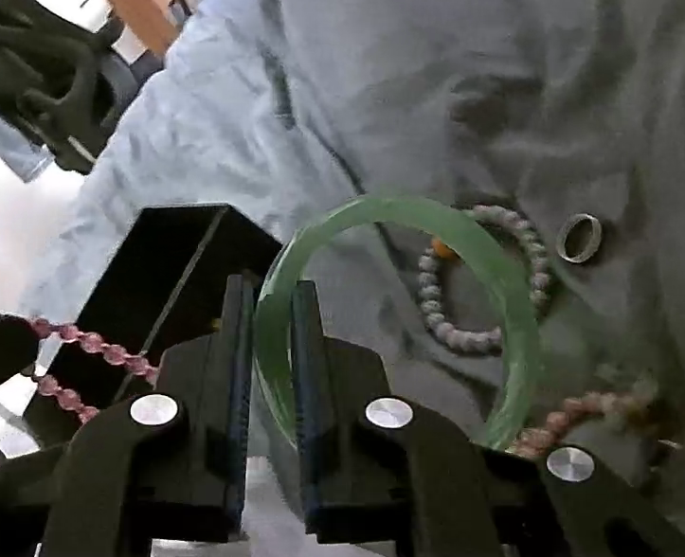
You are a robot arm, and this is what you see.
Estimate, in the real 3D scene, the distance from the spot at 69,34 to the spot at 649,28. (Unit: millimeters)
Around 1498 millimeters, point to point.
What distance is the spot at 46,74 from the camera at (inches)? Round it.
I'd say 55 inches.
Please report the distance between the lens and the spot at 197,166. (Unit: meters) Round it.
Its depth is about 0.46 meters.
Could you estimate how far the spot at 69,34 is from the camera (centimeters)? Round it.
About 131 centimeters.
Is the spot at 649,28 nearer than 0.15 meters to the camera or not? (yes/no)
no
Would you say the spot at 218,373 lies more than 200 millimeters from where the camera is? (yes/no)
no
